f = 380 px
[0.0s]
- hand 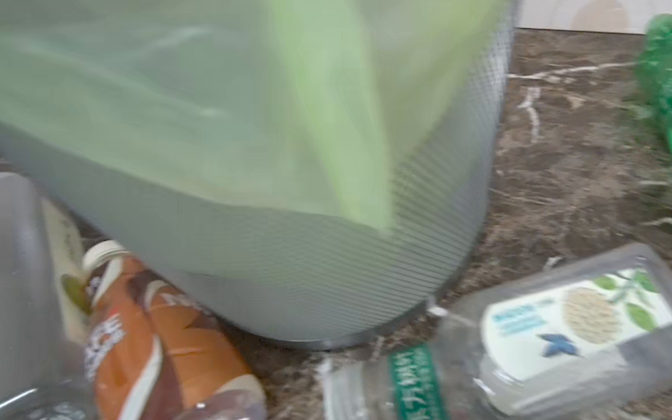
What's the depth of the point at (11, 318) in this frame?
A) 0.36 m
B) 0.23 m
B)
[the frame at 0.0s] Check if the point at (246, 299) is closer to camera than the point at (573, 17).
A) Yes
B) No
A)
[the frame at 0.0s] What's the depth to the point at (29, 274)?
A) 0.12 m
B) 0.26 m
B)
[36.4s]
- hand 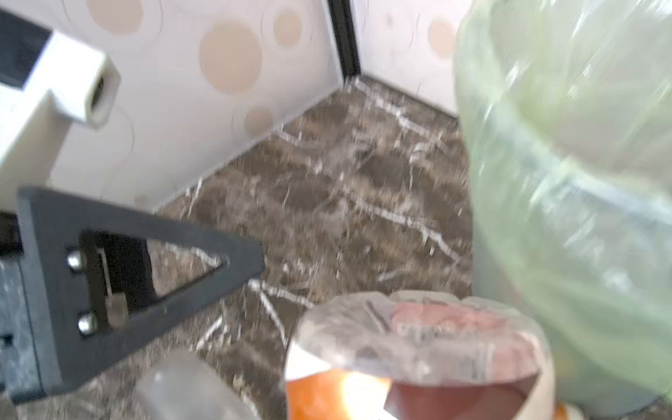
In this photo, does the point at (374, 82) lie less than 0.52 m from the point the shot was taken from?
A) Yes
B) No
B)
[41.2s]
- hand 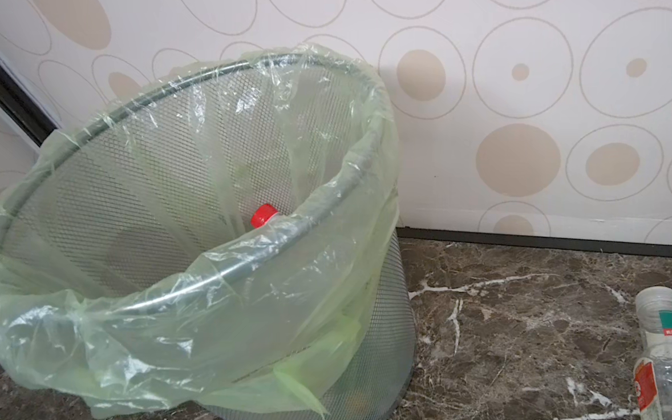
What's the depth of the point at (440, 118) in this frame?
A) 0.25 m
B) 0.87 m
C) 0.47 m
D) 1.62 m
C)
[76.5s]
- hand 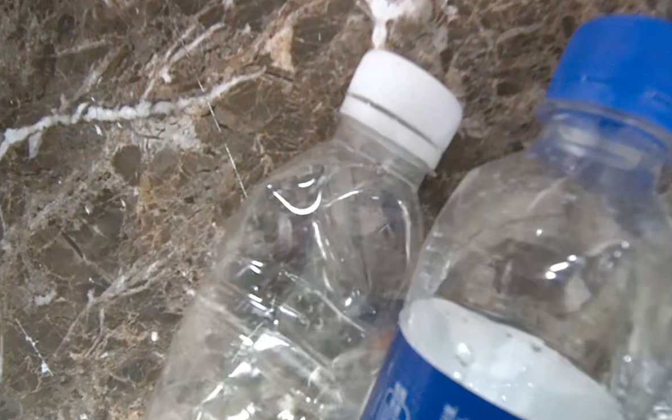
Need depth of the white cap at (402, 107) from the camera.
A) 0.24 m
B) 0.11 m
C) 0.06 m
B)
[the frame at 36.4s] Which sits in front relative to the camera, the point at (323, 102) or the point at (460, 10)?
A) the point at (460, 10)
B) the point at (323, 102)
A)
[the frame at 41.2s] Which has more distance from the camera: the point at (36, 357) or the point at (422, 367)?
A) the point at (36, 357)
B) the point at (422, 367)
B)
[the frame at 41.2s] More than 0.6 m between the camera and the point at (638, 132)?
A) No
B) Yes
A)
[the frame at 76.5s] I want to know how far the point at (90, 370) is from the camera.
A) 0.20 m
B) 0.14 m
A)
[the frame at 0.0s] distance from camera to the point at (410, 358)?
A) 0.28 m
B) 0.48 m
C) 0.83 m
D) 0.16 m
D)
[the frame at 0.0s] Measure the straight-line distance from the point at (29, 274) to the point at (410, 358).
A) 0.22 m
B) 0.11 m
A)
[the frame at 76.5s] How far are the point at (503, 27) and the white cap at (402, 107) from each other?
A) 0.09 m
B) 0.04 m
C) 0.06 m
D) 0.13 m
B)
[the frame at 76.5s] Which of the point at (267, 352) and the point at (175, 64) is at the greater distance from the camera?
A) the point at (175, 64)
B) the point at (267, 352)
A)
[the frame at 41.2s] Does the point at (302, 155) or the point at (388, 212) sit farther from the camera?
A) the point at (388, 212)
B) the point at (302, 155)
B)
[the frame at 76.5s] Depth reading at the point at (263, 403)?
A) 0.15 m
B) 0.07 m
A)
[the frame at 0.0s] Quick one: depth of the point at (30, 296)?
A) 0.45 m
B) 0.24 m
B)
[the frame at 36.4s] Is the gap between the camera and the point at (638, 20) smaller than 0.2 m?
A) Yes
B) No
B)
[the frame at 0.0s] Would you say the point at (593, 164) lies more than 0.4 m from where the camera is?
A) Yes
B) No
B)
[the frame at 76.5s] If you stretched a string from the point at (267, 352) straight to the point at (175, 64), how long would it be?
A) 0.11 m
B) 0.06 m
A)
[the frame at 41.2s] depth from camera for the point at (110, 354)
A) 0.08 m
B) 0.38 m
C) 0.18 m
C)
